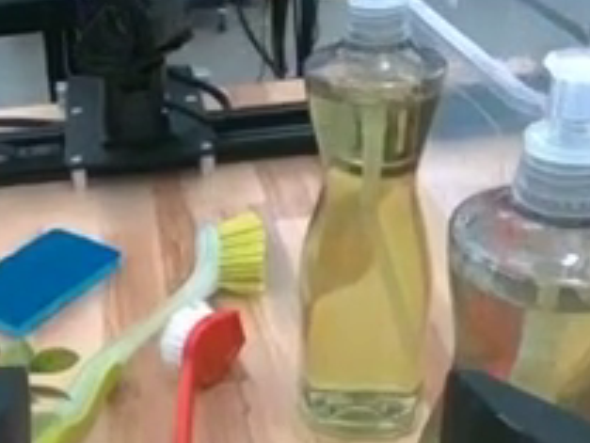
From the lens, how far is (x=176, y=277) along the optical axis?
63.7 centimetres

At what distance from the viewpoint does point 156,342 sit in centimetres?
55.8

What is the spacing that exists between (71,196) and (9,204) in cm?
5.1

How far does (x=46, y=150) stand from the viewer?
0.781 metres

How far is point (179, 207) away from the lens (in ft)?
2.362

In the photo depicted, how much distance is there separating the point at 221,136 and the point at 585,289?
22.01 inches

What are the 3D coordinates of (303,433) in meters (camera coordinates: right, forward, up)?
(0.003, 0.496, -0.114)

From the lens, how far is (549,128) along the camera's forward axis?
0.903ft

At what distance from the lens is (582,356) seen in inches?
11.08

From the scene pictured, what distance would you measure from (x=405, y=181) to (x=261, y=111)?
0.416 m

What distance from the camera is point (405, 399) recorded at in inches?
19.04

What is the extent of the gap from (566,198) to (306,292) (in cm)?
20.2

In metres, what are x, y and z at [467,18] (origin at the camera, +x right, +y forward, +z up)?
(0.109, 0.628, 0.133)

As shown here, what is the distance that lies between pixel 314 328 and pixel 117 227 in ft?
0.917

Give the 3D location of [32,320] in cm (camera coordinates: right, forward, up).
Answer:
(-17.3, 58.1, -6.5)

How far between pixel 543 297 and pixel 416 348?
202 millimetres

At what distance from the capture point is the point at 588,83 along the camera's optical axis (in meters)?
0.265

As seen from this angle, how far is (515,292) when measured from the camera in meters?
0.277
